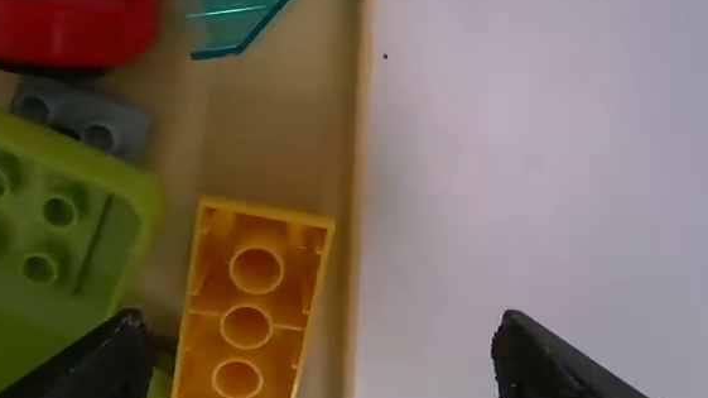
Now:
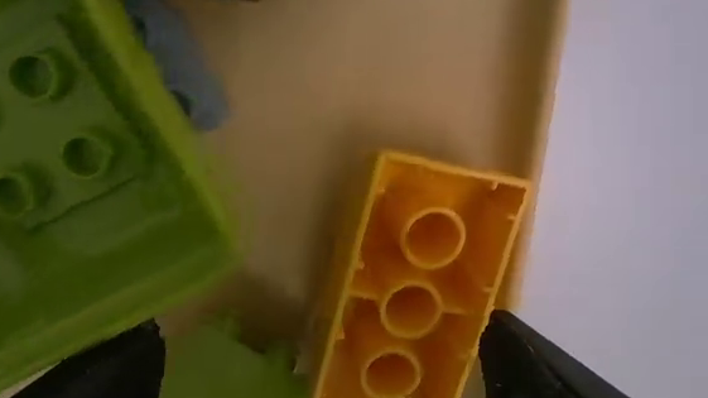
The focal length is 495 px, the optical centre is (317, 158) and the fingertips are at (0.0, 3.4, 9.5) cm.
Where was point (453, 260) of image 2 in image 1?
[277, 287]
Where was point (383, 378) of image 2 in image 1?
[230, 381]
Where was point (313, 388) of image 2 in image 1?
[171, 389]
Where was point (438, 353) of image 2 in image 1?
[277, 361]
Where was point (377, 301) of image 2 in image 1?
[217, 320]
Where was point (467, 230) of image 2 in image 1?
[285, 263]
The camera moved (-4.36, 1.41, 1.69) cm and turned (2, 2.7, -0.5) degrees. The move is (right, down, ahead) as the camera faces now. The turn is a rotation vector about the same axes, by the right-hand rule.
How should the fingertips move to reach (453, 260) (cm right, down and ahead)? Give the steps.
In image 1: (277, 287)
Lens distortion: small
Corrected for the turn = (277, 287) rotated by (-2, -2.7, 0.5) degrees = (252, 306)
Shift in x = 252 − 453 = -201 px
Pixels from centre = 252 − 317 = -65 px
Depth = (focal length × move right − pixels from centre × move ahead) / shift = (495 × (-4.36) − (-65) × 1.69) / (-201) = (-2158.2 − (-109.85)) / (-201) = -2048.35 / (-201) = 10.2 cm
Right of the camera = (x − centre x) × depth / focal length = (453 − 317) × 10.2 / 495 = 2.8 cm
Down from the camera = (y − centre y) × depth / focal length = (260 − 158) × 10.2 / 495 = 2.1 cm
From the fingertips = (right, down, depth) − fingertips = (2.8, 2.1, 10.2) − (0.0, 3.4, 9.5) = (2.8, -1.3, 0.7) cm
Between the fingers? maybe
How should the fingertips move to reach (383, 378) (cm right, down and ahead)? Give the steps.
In image 1: (230, 381)
Lens distortion: small
Corrected for the turn = (230, 381) rotated by (-2, -2.7, 0.5) degrees = (202, 404)
Shift in x = 202 − 383 = -181 px
Pixels from centre = 202 − 317 = -115 px
Depth = (focal length × move right − pixels from centre × move ahead) / shift = (495 × (-4.36) − (-115) × 1.69) / (-181) = (-2158.2 − (-194.35)) / (-181) = -1963.85 / (-181) = 10.8 cm
Right of the camera = (x − centre x) × depth / focal length = (383 − 317) × 10.8 / 495 = 1.4 cm
Down from the camera = (y − centre y) × depth / focal length = (378 − 158) × 10.8 / 495 = 4.8 cm
From the fingertips = (right, down, depth) − fingertips = (1.4, 4.8, 10.8) − (0.0, 3.4, 9.5) = (1.4, 1.4, 1.3) cm
Between the fingers? no
